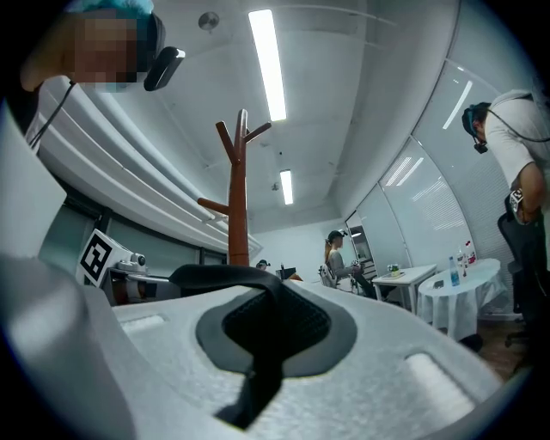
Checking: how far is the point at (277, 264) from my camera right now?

Roughly 393.2 cm.

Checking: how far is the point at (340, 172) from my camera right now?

Roughly 352.2 cm.

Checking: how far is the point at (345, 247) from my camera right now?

Roughly 382.2 cm.

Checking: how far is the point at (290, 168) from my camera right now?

Roughly 307.3 cm.

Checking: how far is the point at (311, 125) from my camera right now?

Roughly 212.3 cm.

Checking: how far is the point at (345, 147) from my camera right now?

Roughly 275.1 cm.

